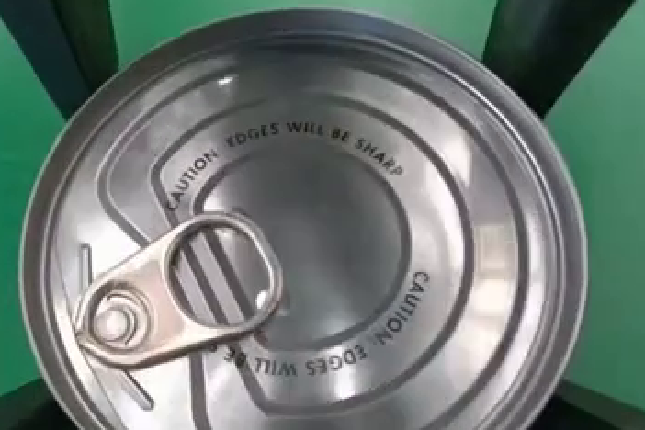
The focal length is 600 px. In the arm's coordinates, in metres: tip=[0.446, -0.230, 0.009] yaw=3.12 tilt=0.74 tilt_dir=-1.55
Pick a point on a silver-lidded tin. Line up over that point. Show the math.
Silver-lidded tin: at (305, 129)
Spot straight below the gripper: (298, 388)
Gap right in the image ≈ 0.001 m
Gap up in the image ≈ 0.030 m
Image right, in the arm's axes = (cos(yaw), sin(yaw)) = (cos(3.12), sin(3.12)) = (-1.000, 0.022)
Image up, in the arm's axes = (-sin(yaw), cos(yaw)) = (-0.022, -1.000)
Move = gap right · image right + gap up · image up = 0.001 · (-1.000, 0.022) + 0.030 · (-0.022, -1.000) = (-0.002, -0.030) m
Target = tip + move = (0.446, -0.230) + (-0.002, -0.030) = (0.444, -0.260) m
Distance to move = √((-0.002)² + (-0.030)²) = 0.030 m
Lined up before the move (within 0.02 m)? 0.030 ≥ 0.02, so no
